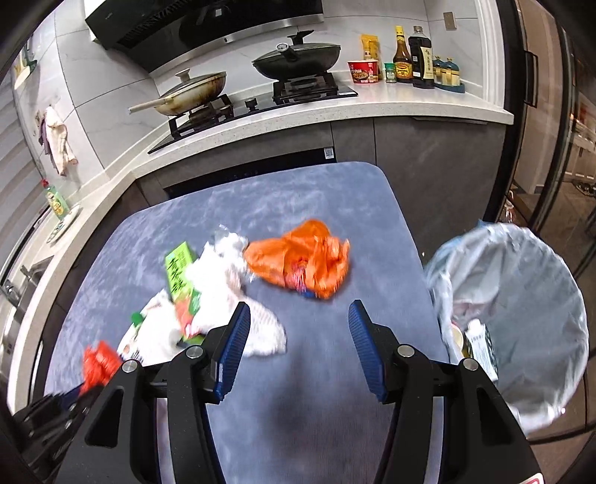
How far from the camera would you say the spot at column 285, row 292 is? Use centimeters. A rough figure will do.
The depth is 24 centimetres.
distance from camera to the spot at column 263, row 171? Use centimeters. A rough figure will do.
It's about 66 centimetres away.
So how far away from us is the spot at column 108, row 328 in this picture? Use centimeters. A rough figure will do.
It's roughly 26 centimetres from the lens.
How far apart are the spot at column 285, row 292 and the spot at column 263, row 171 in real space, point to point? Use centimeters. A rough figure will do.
It comes to 51 centimetres.
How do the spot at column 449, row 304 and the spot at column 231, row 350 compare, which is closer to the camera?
The closer one is the spot at column 231, row 350.
